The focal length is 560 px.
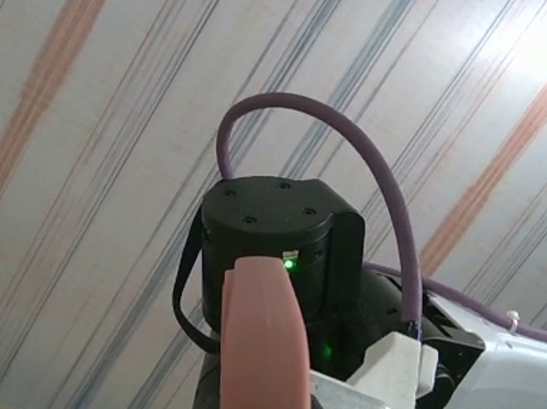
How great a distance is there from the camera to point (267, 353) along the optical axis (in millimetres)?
78

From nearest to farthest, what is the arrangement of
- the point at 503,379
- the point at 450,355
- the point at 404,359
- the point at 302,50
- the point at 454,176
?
the point at 404,359 < the point at 450,355 < the point at 503,379 < the point at 302,50 < the point at 454,176

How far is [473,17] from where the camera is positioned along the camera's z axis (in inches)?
26.33

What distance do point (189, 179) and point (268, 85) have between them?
14.5 cm

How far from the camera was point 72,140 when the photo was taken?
638 millimetres

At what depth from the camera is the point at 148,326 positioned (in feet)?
2.36

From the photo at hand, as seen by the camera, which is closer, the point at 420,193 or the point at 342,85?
the point at 342,85

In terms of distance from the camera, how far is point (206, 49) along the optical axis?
0.63 m

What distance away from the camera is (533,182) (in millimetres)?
743

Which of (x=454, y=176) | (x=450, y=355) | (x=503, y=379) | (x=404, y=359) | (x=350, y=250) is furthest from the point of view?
(x=454, y=176)

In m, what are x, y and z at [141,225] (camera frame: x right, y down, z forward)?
(-0.163, 0.026, 0.680)

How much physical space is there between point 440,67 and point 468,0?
0.08 metres

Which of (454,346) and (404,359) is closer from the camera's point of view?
(404,359)

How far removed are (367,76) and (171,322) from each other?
395mm

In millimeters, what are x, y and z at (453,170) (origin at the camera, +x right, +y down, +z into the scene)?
(228, -42, 721)

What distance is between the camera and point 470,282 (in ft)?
2.54

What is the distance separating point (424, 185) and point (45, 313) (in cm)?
51.0

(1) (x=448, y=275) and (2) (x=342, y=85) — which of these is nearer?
(2) (x=342, y=85)

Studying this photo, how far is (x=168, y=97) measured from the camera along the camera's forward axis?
64.2 cm

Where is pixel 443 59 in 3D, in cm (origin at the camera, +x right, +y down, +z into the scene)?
(20.1, -17.2, 67.7)

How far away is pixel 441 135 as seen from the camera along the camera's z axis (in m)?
0.70

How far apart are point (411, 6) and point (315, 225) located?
502mm
